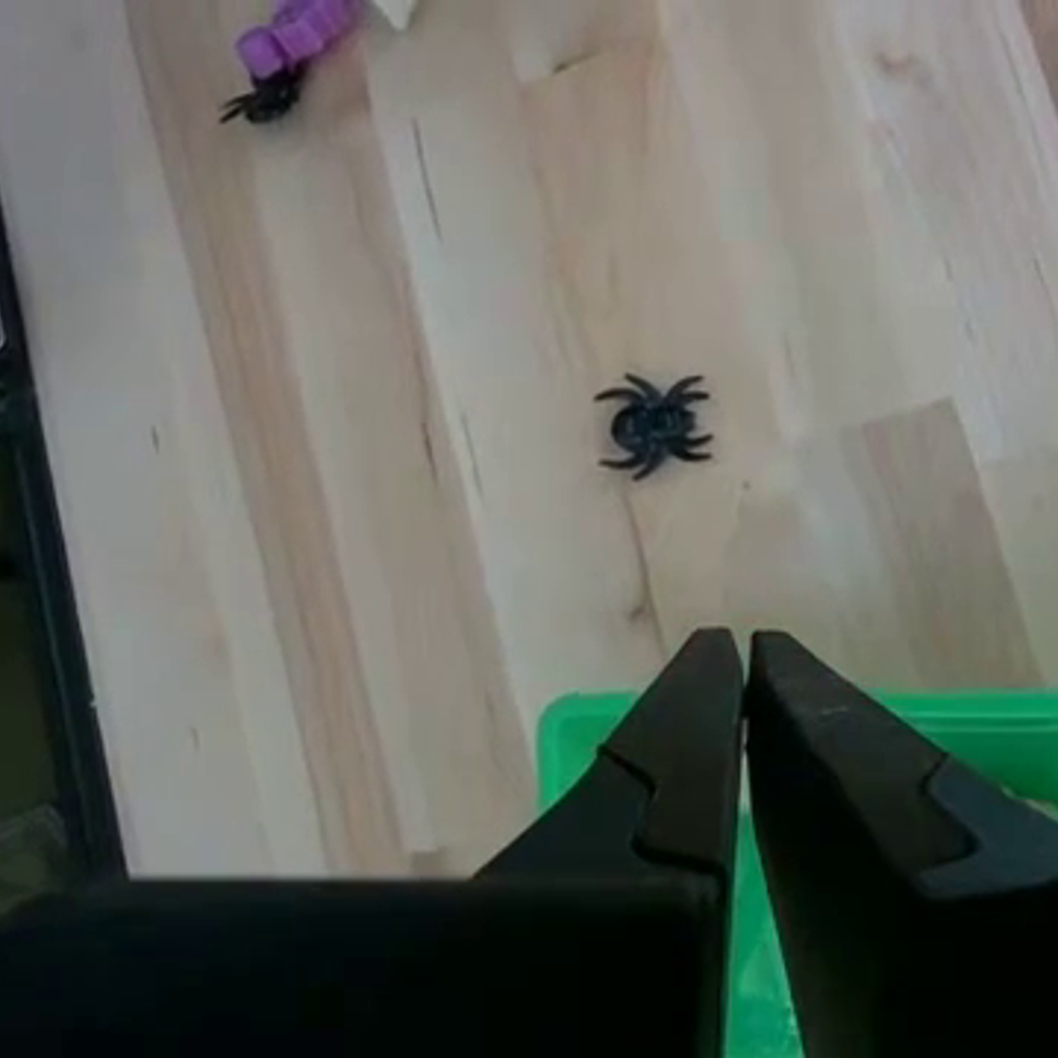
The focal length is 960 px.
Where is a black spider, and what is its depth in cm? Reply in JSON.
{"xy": [656, 421], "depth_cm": 25.5}
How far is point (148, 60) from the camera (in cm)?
30.9
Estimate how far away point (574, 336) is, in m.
0.265
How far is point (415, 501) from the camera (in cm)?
27.5
